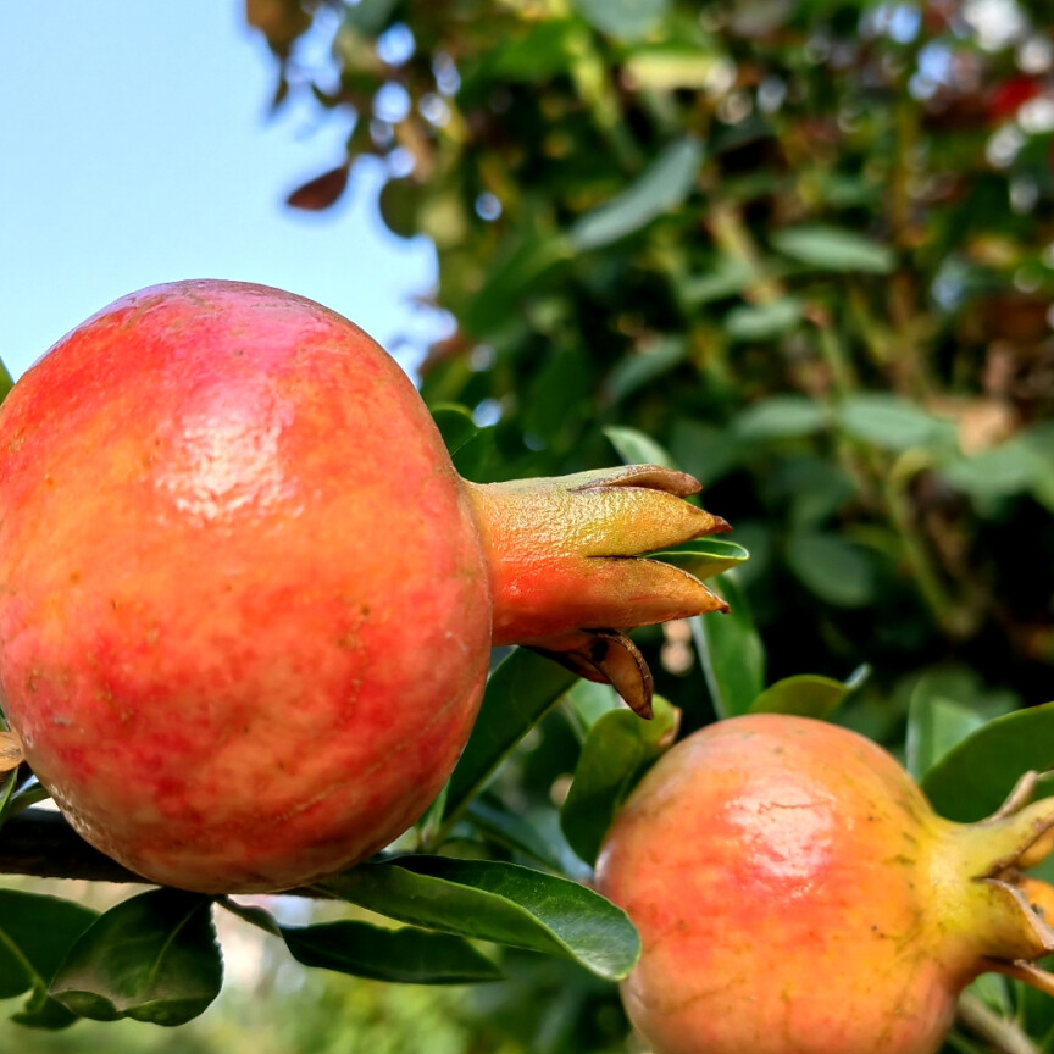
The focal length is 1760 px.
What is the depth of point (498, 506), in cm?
22.3
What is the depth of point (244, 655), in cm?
19.4
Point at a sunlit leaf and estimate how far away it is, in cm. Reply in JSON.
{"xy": [1008, 755], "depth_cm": 28.2}
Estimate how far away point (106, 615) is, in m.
0.194
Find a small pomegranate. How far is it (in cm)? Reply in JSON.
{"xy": [278, 581], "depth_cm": 19.5}
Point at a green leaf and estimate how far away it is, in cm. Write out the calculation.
Pixel: (497, 907)
Opposite edges: (321, 883), (639, 942)
Size in the image = √((639 − 321)² + (942 − 883)²) = 323 px
Physical size ≈ 4.0 cm
Depth = focal length × physical size ÷ size in the image = 1760 × 4.0 ÷ 323 = 21.8 cm
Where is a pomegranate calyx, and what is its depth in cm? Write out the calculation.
Pixel: (591, 561)
Opposite edges: (491, 569), (727, 530)
Size in the image = √((727 − 491)² + (569 − 530)²) = 239 px
Physical size ≈ 3.0 cm
Depth = focal length × physical size ÷ size in the image = 1760 × 3.0 ÷ 239 = 22.1 cm
